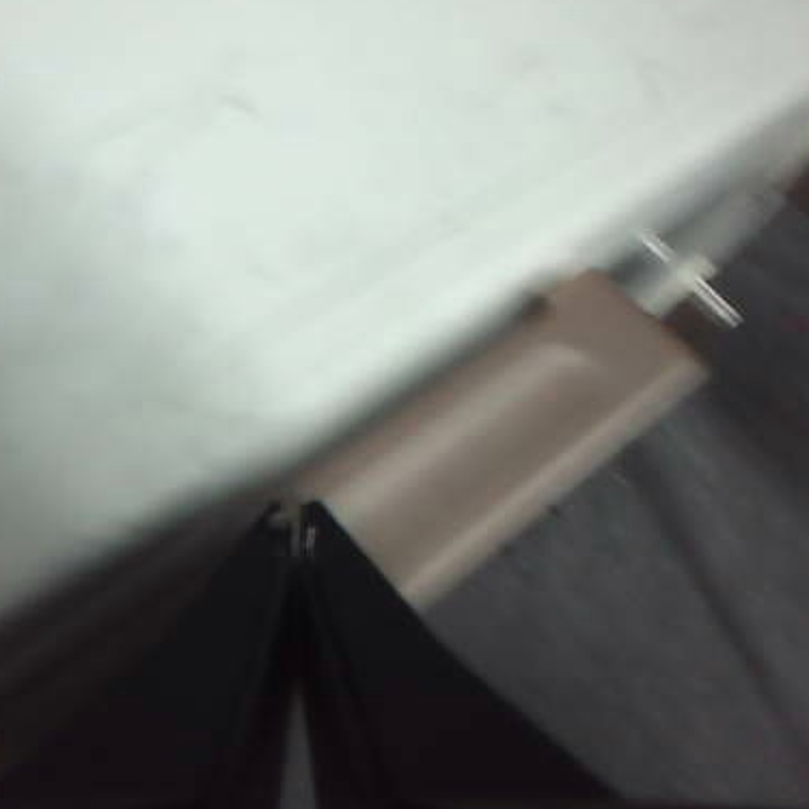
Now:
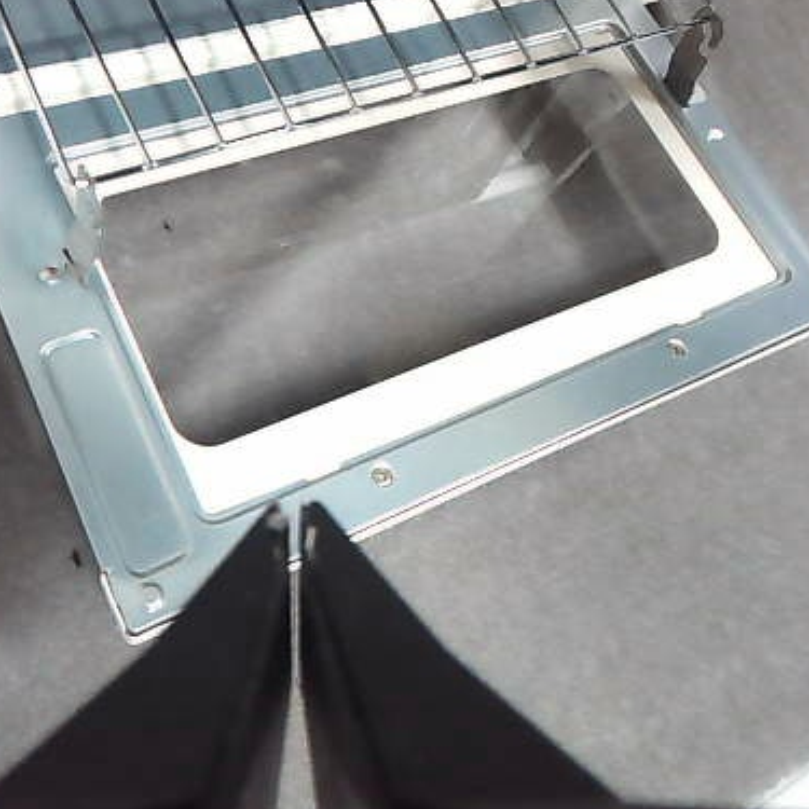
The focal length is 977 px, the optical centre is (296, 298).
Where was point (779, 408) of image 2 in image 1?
out of view
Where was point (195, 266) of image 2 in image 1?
out of view
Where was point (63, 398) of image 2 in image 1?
out of view
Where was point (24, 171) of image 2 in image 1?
out of view
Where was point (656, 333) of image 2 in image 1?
out of view
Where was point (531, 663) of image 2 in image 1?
out of view
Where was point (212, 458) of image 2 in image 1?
out of view
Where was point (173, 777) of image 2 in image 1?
on the gripper
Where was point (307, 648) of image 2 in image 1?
on the gripper
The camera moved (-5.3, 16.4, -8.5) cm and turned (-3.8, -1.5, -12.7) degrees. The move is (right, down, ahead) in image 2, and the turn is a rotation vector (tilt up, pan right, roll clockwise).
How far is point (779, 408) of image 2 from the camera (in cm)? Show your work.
In image 1: out of view, so can't triangulate
Depth ≈ 39.3 cm
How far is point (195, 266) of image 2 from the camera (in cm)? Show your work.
In image 1: out of view, so can't triangulate
Depth ≈ 35.2 cm
